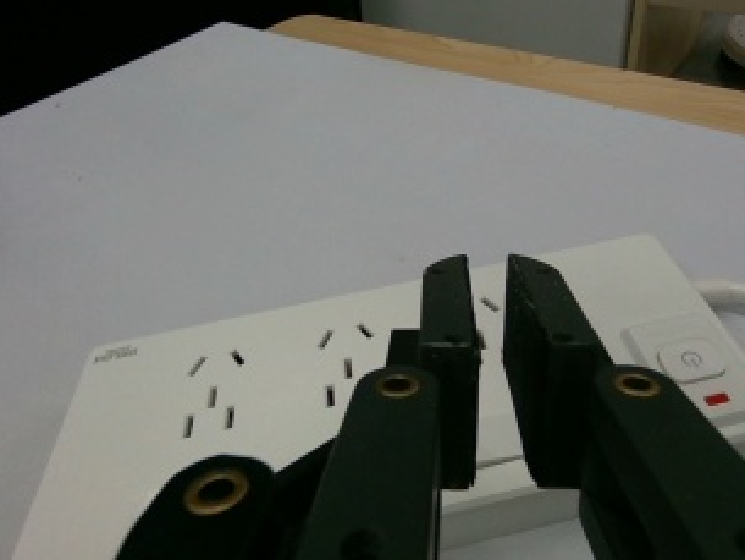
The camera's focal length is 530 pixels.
Would the NumPy slice img[:, :img.shape[1] // 2] include the power strip at 235,385? Yes
If this shot were displayed mirrored, like a selfie preview, is the power strip at 235,385 on the right or left of the power button at 692,360? Right
